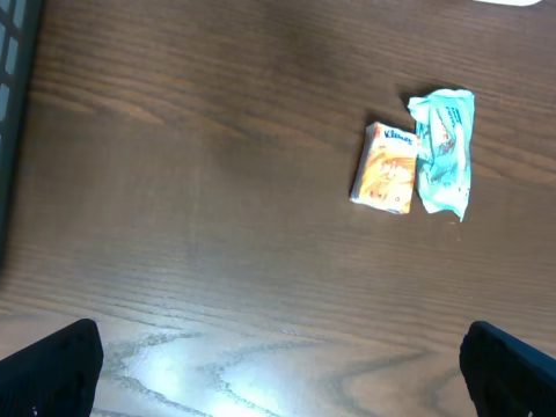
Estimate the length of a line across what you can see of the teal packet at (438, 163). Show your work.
Physical span ≈ 11.3 cm
Edges: (436, 211), (442, 89)
Span in the image = √((442 - 436)² + (211 - 89)²) = 122 px
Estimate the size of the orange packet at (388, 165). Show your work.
Physical span ≈ 7.4 cm
Edges: (378, 209), (397, 129)
Span in the image = √((397 - 378)² + (209 - 129)²) = 82 px
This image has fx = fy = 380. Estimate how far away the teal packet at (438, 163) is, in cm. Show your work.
Depth = focal length × physical span / span in the image = 380 × 11.3 / 122 = 35.2 cm
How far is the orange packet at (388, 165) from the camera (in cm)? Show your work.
Depth = focal length × physical span / span in the image = 380 × 7.4 / 82 = 34.3 cm
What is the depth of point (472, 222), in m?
0.38
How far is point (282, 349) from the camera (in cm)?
34.5
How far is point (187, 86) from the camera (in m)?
0.35
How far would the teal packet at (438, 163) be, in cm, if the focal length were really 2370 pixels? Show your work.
Depth = focal length × physical span / span in the image = 2370 × 11.3 / 122 = 219.5 cm
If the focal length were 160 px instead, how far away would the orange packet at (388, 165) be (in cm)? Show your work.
Depth = focal length × physical span / span in the image = 160 × 7.4 / 82 = 14.4 cm
